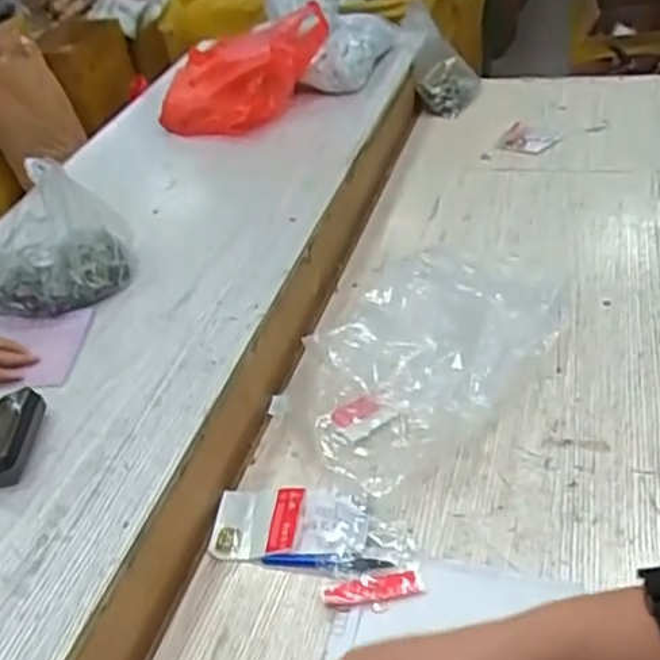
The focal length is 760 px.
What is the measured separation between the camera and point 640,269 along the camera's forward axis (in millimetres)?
1012

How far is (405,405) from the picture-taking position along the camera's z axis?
0.784 m

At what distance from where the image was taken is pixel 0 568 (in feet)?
2.168

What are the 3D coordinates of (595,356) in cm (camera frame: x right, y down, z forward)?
(29.9, 3.0, 86.7)

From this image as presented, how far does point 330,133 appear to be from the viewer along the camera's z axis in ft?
4.004

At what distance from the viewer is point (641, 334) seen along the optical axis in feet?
2.943

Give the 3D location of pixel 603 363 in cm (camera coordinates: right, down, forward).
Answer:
(30.4, 3.7, 85.8)

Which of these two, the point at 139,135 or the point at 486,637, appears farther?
the point at 139,135

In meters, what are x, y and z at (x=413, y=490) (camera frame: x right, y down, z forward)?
(0.085, 0.164, 0.779)

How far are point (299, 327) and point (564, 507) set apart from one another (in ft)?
1.301

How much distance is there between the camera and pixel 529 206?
1138 mm

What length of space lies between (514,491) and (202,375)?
0.346 meters

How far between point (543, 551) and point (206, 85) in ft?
3.134

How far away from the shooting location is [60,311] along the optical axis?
36.45 inches

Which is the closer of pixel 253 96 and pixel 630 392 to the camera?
pixel 630 392

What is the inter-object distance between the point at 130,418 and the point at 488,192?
681mm

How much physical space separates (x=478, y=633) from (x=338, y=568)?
0.325m

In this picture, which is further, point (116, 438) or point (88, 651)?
point (116, 438)

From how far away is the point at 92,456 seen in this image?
0.748 m

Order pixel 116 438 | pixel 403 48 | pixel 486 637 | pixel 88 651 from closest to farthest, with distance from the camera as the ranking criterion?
pixel 486 637 → pixel 88 651 → pixel 116 438 → pixel 403 48

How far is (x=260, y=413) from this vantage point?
863mm

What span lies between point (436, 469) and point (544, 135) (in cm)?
73.8

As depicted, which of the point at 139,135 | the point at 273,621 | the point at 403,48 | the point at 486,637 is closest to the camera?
the point at 486,637
